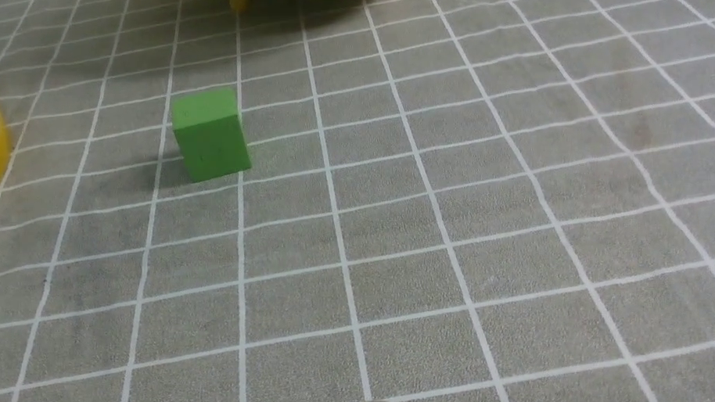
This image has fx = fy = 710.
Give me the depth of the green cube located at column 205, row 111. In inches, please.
15.1 in

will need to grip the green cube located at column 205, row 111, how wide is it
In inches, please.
1.4 in

